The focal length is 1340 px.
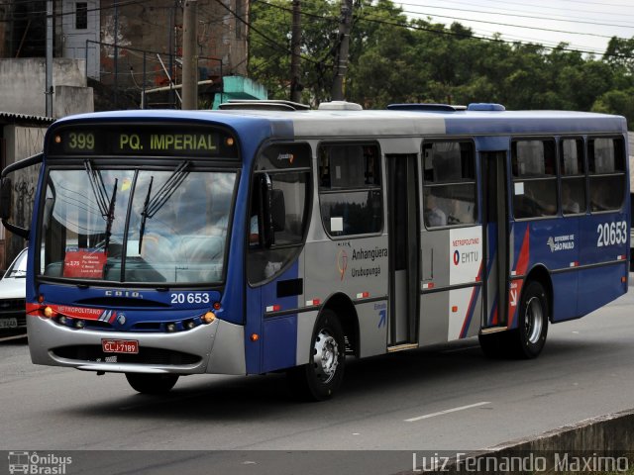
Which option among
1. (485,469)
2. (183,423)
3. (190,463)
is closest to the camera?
(485,469)

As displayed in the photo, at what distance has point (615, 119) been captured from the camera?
18.5m

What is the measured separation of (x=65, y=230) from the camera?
12008mm

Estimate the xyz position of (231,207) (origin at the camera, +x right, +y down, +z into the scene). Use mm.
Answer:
(-733, -258, 11438)

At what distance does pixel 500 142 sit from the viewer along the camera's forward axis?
15.8 meters

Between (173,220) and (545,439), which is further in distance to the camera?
(173,220)

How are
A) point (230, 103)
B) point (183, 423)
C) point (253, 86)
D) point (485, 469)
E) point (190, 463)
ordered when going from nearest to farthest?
point (485, 469) < point (190, 463) < point (183, 423) < point (230, 103) < point (253, 86)

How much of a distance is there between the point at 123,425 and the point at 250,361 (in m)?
1.20

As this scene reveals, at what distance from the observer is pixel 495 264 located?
15664 mm

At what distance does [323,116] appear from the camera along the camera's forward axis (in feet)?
42.4

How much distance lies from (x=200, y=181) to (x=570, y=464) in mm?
4729

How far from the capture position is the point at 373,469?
938cm

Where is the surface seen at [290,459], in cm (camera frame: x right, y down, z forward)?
(-19, 162, 976)

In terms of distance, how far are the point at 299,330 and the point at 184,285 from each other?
4.34ft

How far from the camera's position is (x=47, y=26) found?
1416 inches

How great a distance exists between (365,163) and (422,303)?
5.60 feet

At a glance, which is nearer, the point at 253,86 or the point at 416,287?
the point at 416,287

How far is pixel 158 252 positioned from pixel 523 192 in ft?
20.0

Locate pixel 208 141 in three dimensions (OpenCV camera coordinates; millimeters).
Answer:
(-947, -844, 11680)

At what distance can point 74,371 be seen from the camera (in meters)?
15.3

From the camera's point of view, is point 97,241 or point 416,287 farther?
point 416,287

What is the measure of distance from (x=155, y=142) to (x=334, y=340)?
2603mm

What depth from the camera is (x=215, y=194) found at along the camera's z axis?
11547 millimetres
